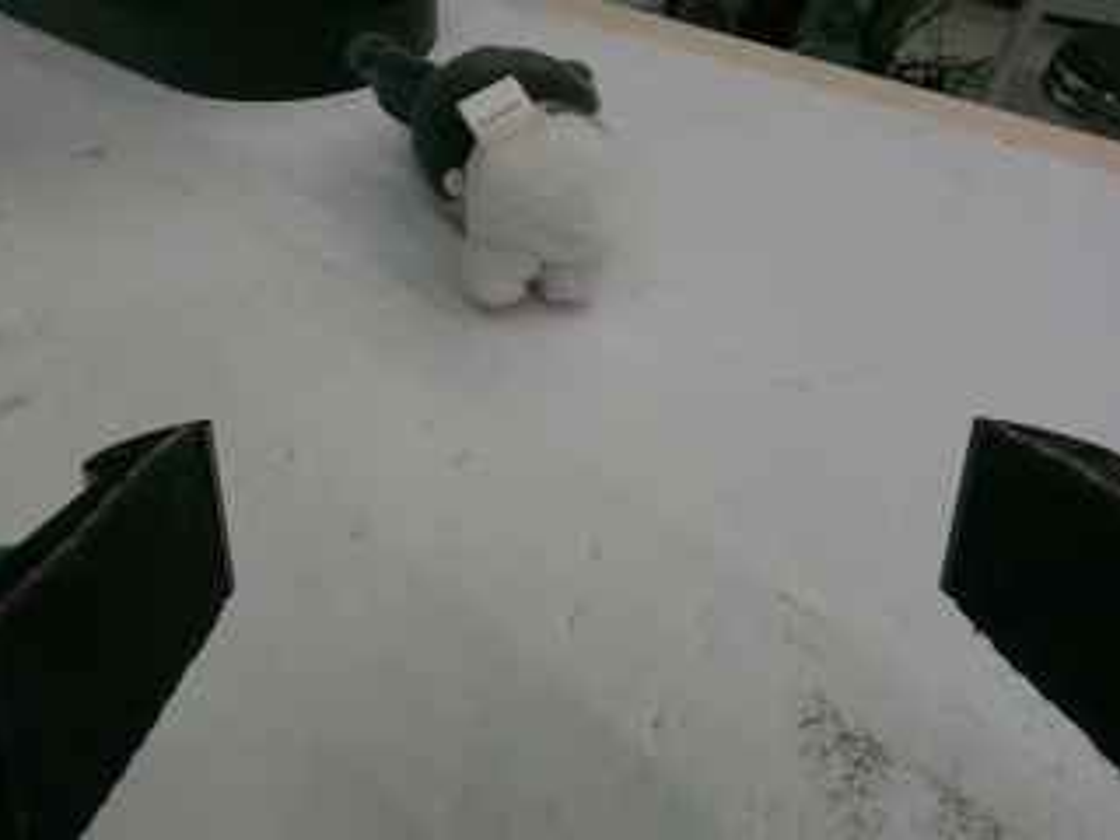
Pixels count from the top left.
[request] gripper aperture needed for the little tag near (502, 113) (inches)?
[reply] 0.7 inches
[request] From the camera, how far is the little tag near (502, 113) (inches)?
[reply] 8.1 inches
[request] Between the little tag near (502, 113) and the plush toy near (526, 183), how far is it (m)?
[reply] 0.020 meters
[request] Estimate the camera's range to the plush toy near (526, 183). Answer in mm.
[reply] 206 millimeters
